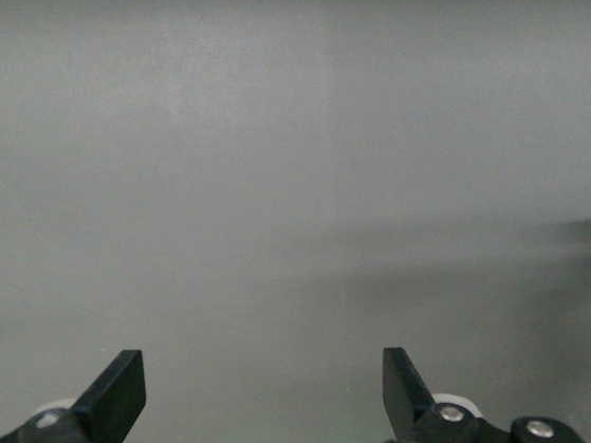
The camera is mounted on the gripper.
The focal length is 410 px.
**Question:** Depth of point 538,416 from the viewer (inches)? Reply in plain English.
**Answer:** The distance from the camera to point 538,416 is 25.9 inches.

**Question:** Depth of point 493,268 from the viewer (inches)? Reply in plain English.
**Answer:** The distance from the camera to point 493,268 is 23.9 inches.

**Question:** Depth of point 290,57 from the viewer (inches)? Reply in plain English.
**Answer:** The distance from the camera to point 290,57 is 21.5 inches.

